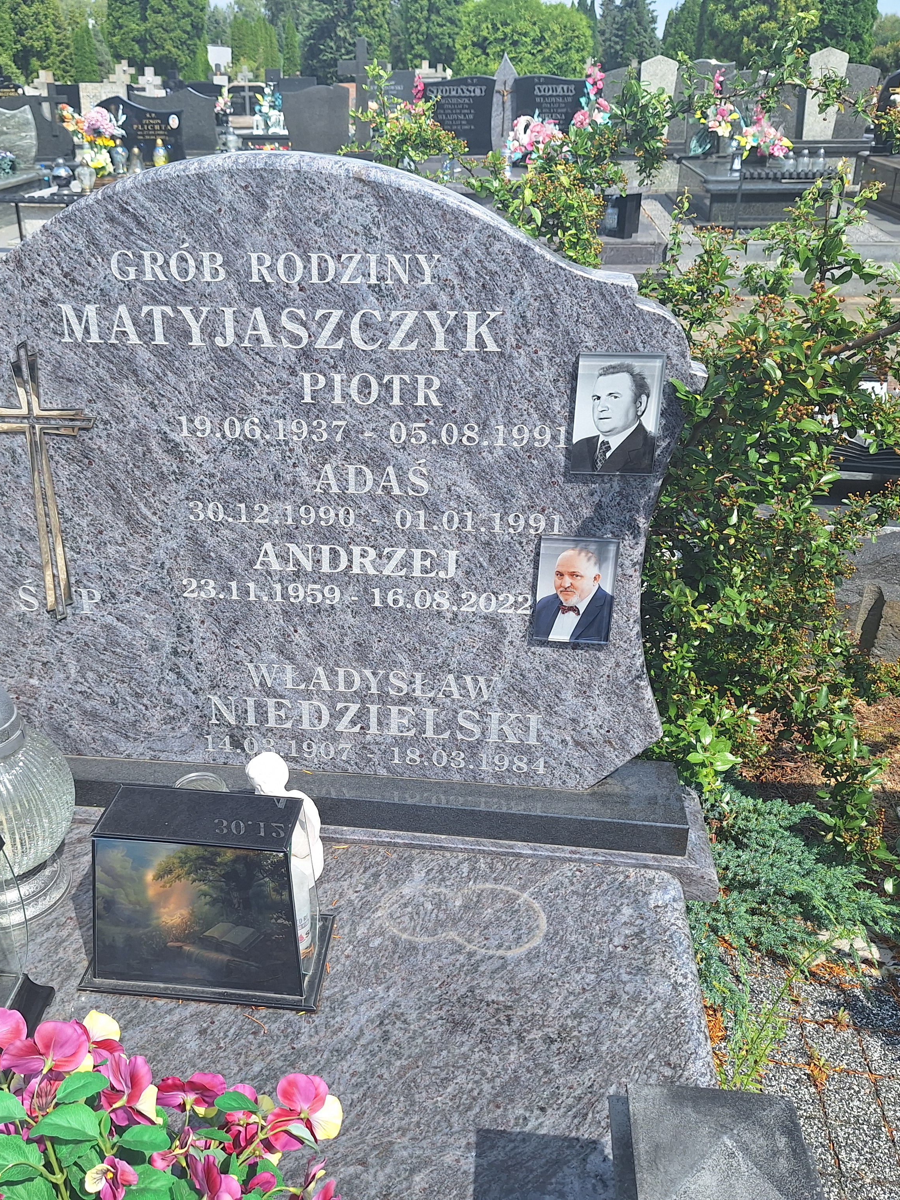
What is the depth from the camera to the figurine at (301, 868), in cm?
140.0
